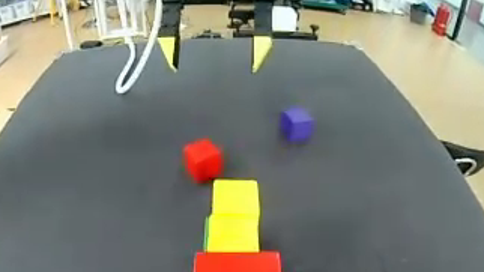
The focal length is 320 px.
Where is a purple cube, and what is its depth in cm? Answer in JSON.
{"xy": [296, 122], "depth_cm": 37.9}
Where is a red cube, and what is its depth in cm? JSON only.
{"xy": [203, 157], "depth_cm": 32.6}
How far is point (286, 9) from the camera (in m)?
2.362
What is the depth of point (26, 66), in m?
2.272
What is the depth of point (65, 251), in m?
0.263
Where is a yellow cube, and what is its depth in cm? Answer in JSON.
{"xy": [233, 197], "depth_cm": 21.0}
